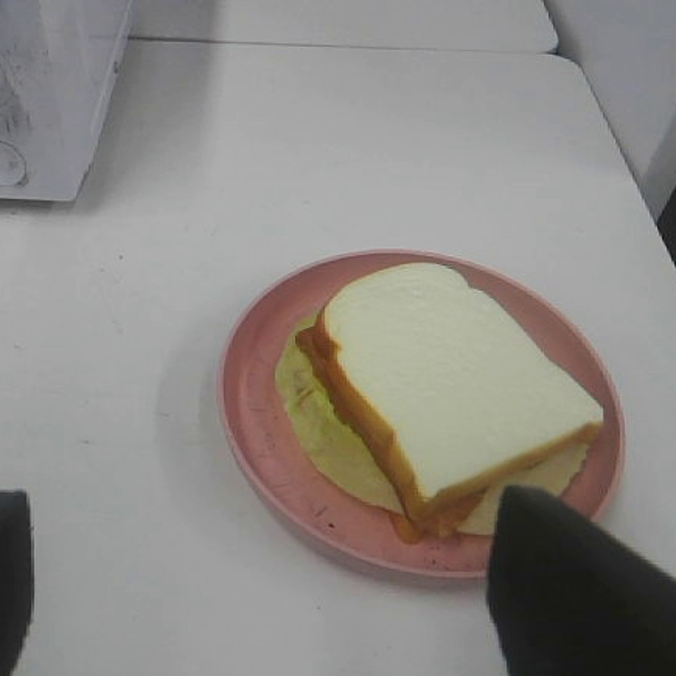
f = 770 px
<question>In the gripper frame, what's the up/down move from the current aim to the white microwave seen at (16,94)?
[1] 2 inches up [2] 2 inches down</question>
<answer>1</answer>
<question>does the gripper need to shift left to line up with the sandwich seen at (442,390)
[1] Yes [2] No</question>
<answer>2</answer>
<question>For alignment with the white microwave seen at (16,94), would you move the gripper left or right?
[1] left [2] right</question>
<answer>1</answer>
<question>What's the straight-line gap from fingertip to the pink plate seen at (250,428)?
[1] 11 inches [2] 24 inches [3] 3 inches [4] 5 inches</question>
<answer>1</answer>
<question>Report the distance the sandwich seen at (442,390) lies ahead of the fingertips along the gripper's heading.
[1] 3 inches [2] 5 inches [3] 9 inches</question>
<answer>3</answer>
